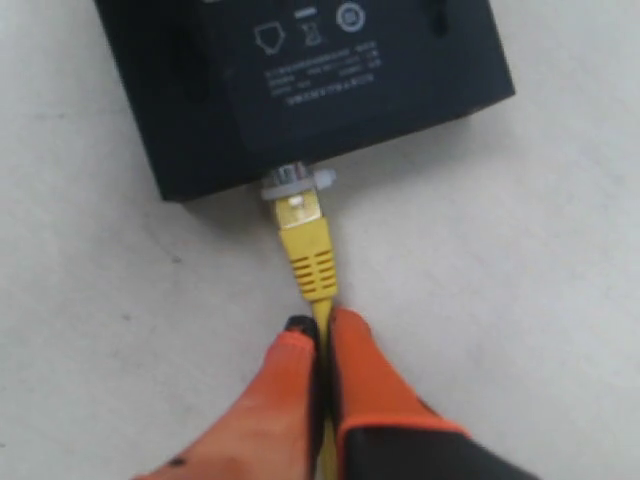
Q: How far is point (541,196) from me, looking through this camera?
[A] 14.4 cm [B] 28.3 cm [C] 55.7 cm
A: A
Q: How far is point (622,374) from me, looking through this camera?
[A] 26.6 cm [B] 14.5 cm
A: B
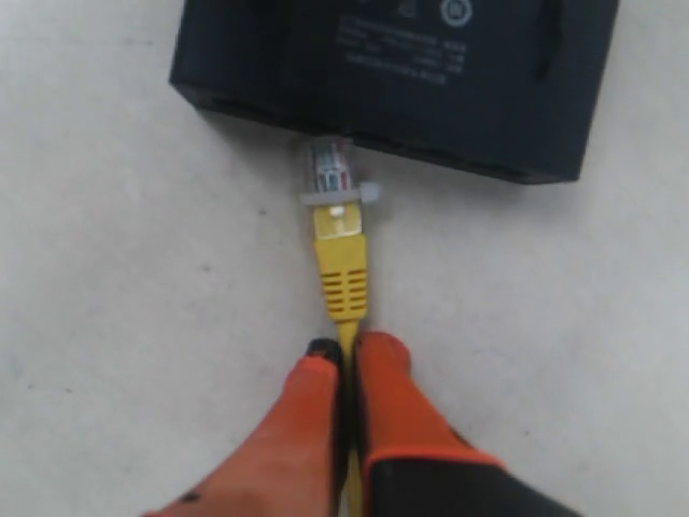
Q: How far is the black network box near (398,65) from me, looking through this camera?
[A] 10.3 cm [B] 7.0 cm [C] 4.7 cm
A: A
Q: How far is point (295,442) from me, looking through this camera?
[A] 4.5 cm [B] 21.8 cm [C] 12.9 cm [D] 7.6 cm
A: D
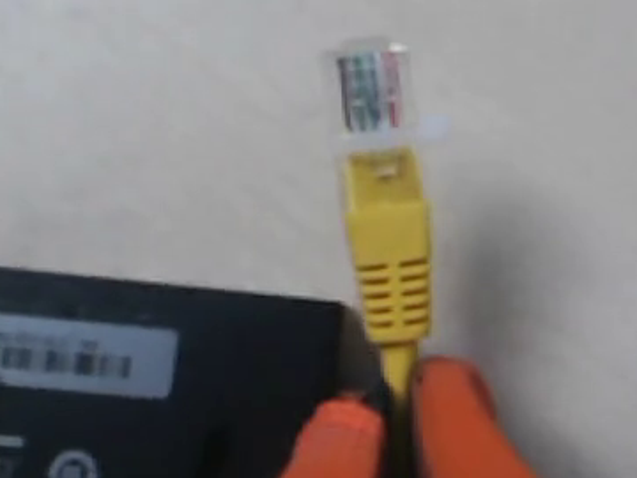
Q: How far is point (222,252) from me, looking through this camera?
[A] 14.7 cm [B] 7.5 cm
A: A
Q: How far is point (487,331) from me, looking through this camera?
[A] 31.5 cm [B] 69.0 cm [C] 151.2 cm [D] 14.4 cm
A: D
